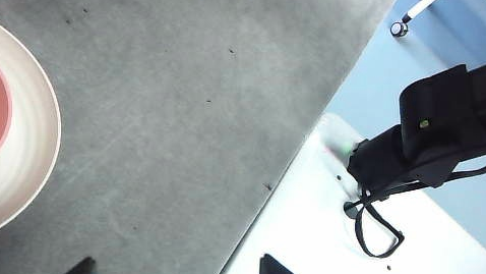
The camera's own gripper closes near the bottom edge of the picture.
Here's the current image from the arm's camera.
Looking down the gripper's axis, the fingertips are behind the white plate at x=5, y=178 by 16 cm.
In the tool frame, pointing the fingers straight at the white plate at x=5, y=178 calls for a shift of 11 cm left and 4 cm down.
